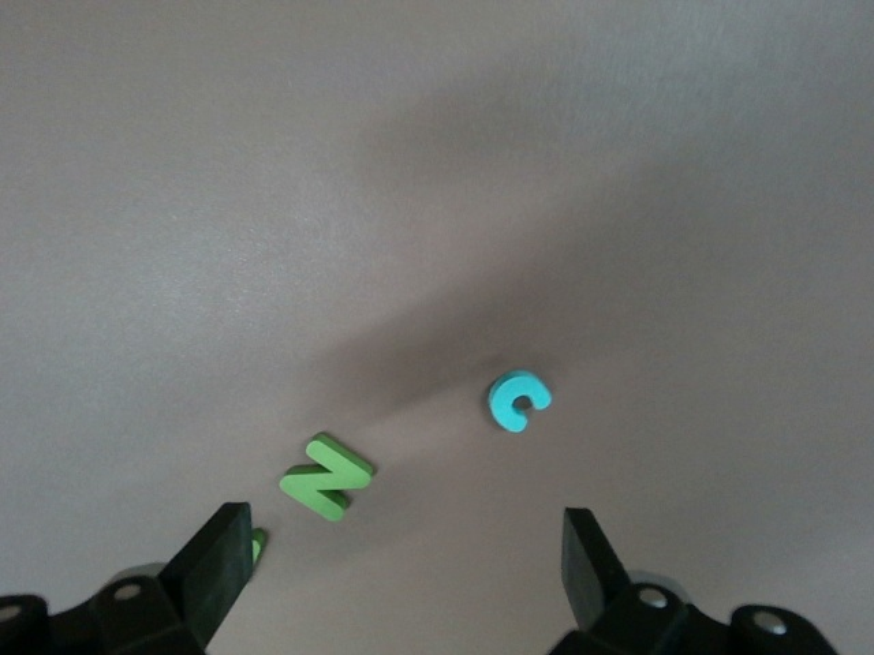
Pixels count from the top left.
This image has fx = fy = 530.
distance from fingertips to the small green foam letter?
1: 7 in
2: 3 in
3: 1 in
-> 2: 3 in
